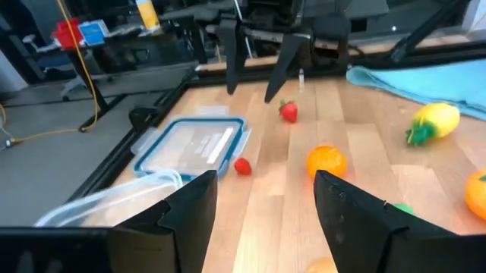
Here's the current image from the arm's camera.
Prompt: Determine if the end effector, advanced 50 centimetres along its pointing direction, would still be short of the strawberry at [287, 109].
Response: No.

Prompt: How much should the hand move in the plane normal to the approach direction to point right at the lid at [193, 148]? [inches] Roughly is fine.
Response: Left by 4 inches, down by 4 inches.

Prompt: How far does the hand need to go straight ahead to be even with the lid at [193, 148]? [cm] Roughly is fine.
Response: 31 centimetres.

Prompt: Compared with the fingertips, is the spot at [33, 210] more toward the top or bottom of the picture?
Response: Bottom.

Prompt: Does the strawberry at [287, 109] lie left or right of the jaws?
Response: Right.

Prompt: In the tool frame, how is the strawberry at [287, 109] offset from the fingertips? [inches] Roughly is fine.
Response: Right by 3 inches, down by 2 inches, forward by 14 inches.

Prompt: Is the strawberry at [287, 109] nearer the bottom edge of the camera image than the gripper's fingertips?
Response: No.

